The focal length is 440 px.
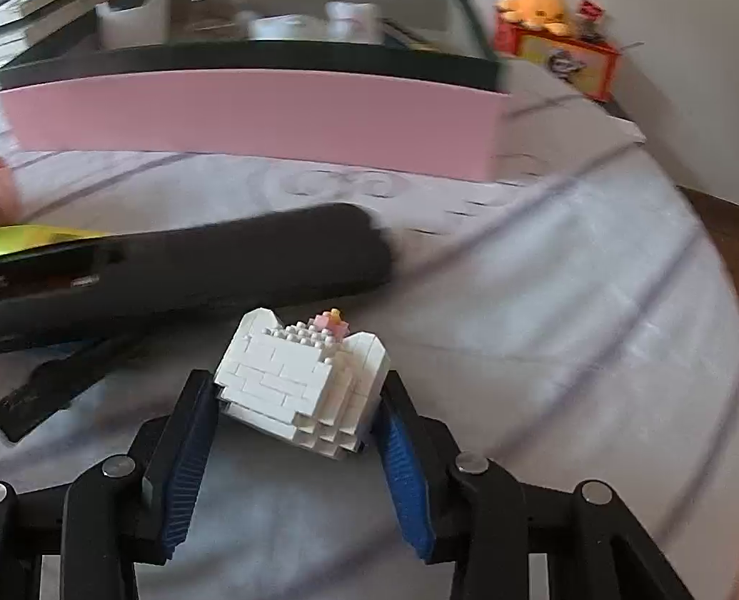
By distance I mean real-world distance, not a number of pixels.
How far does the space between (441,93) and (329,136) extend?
0.179ft

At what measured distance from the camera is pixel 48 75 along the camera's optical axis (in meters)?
0.17

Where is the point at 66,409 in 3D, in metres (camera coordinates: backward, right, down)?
(-0.111, -0.093, 0.037)

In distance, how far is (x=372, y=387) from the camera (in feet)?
0.35

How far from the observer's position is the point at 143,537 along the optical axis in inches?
2.28

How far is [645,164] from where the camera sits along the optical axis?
0.23m

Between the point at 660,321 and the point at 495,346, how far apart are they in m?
0.08

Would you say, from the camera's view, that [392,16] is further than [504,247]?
Yes

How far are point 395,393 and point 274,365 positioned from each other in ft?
0.10

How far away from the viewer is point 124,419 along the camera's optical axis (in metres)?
0.11

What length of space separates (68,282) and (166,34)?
25.2 cm

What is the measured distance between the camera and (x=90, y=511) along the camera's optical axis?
5.6cm

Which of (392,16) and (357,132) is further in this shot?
(392,16)

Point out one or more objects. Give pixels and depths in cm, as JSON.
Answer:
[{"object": "striped bedsheet", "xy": [549, 285], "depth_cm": 15.7}]

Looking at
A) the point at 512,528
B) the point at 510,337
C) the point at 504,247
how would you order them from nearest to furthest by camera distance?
the point at 512,528 < the point at 510,337 < the point at 504,247

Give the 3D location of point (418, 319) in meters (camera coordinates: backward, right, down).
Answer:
(-0.144, 0.016, 0.007)

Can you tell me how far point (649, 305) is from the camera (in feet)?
0.51

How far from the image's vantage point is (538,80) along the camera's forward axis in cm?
28.2
